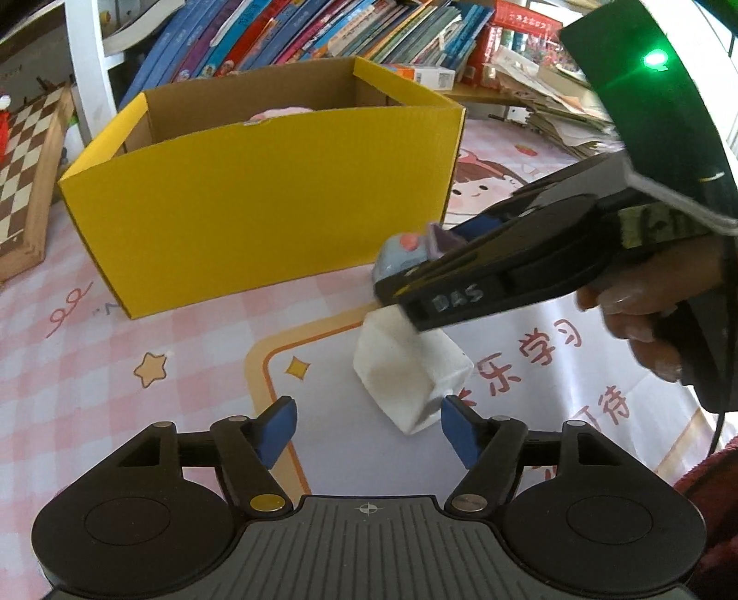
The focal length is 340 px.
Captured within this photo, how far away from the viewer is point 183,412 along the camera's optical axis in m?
0.170

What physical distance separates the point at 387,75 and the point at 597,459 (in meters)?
0.301

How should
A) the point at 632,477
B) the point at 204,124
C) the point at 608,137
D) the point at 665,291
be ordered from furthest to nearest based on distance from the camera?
the point at 608,137
the point at 204,124
the point at 665,291
the point at 632,477

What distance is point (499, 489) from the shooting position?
0.209 ft

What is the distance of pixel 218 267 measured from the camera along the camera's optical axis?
0.203 meters

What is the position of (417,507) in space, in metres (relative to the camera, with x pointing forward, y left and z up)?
(0.059, -0.009, -0.036)

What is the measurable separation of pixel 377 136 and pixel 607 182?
0.122 meters

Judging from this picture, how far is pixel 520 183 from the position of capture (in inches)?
14.27

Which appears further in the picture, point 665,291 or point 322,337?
point 322,337

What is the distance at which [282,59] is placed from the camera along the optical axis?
1.307 feet

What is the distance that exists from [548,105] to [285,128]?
46.5cm

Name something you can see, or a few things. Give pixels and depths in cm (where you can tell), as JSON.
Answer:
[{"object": "white block", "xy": [411, 368], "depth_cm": 14.2}, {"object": "box", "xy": [276, 183], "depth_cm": 17.3}, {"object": "chessboard", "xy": [23, 161]}, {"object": "car", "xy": [396, 258], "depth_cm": 20.2}]

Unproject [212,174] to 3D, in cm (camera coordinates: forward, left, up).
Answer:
(15.3, 8.1, 7.4)

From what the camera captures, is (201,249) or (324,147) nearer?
(324,147)

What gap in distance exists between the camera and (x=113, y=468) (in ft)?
0.198

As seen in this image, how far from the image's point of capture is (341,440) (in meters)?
0.169

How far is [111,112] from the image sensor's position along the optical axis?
0.285 m

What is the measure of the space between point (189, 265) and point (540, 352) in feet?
0.767
